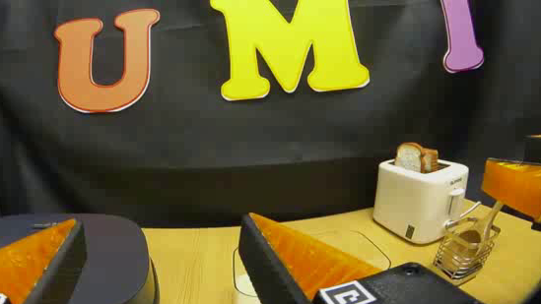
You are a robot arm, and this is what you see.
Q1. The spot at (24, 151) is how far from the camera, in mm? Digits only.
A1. 665

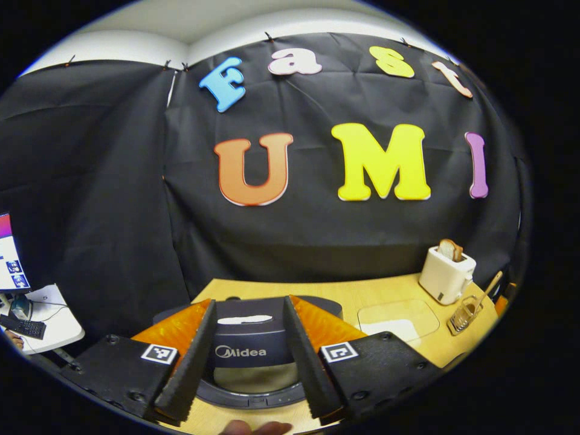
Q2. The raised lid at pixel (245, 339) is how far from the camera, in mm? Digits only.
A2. 101

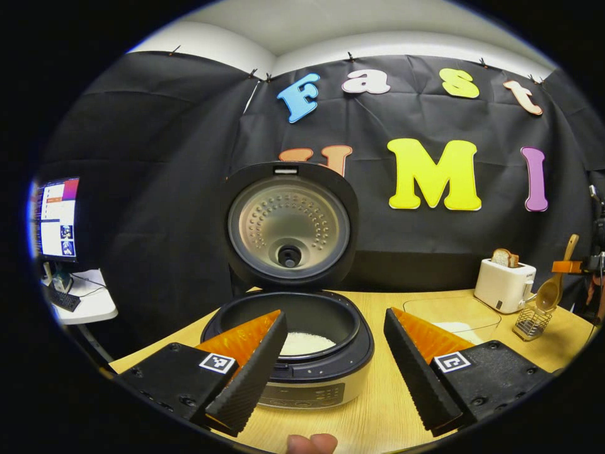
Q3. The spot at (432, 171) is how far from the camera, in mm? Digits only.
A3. 530

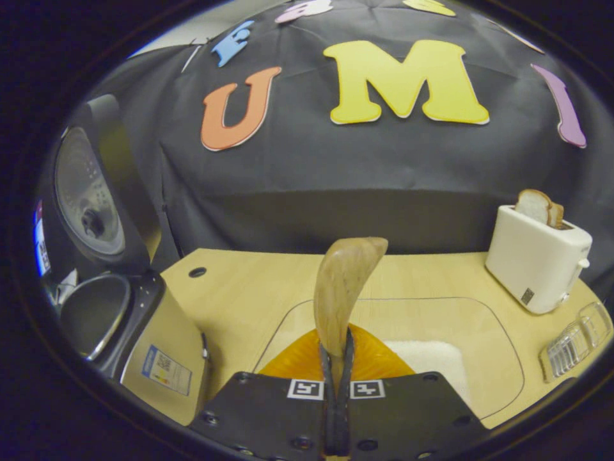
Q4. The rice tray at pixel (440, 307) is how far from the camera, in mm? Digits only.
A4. 281

